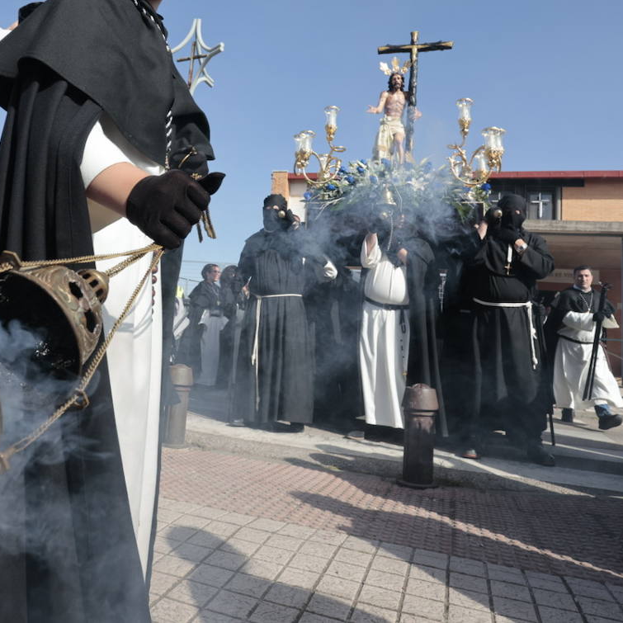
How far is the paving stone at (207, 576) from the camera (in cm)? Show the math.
Opposite edges: (185, 577), (235, 574)
Physical size ~ 21.8 cm
Apparent size = sqrt((235 - 185)**2 + (577 - 574)**2) = 50 px
Focal length ~ 610 px
Depth = focal length * physical size / apparent size = 610 * 21.8 / 50 = 266.0 cm
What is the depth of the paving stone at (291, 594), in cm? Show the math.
Opposite edges: (267, 590), (309, 600)
Physical size ~ 17.8 cm
Apparent size = sqrt((309 - 267)**2 + (600 - 590)**2) = 43 px
Depth = focal length * physical size / apparent size = 610 * 17.8 / 43 = 252.5 cm
